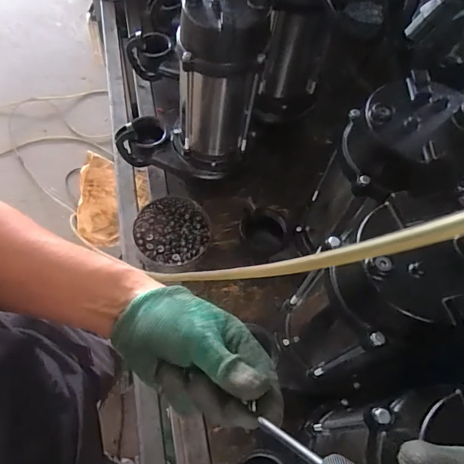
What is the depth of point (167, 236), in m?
0.688
